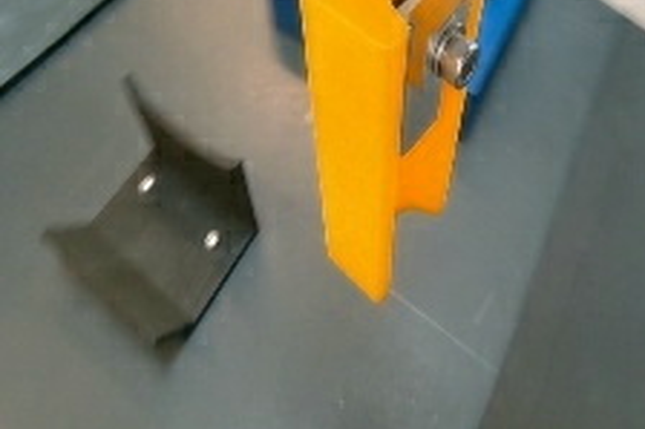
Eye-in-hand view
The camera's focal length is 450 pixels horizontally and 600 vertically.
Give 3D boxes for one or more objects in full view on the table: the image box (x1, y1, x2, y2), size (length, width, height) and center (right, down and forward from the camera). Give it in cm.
- black metal bracket: [46, 81, 259, 343]; [12.0, 10.6, 5.7]; [-13.3, 0.1, 36.3] cm

